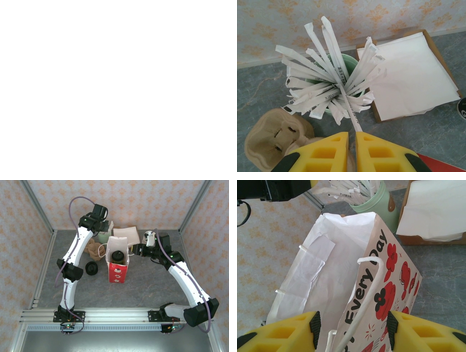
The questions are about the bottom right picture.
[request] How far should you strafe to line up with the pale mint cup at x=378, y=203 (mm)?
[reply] right: 65 mm
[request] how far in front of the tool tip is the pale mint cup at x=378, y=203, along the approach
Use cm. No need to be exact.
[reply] 32 cm
